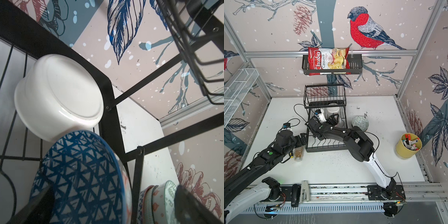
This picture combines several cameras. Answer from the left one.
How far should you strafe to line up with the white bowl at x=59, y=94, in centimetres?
5.9 centimetres left.
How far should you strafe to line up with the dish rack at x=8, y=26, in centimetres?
13.7 centimetres left.
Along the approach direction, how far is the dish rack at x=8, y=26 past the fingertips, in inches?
5.7 inches.
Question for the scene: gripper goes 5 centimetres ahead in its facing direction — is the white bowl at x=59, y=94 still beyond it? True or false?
True.
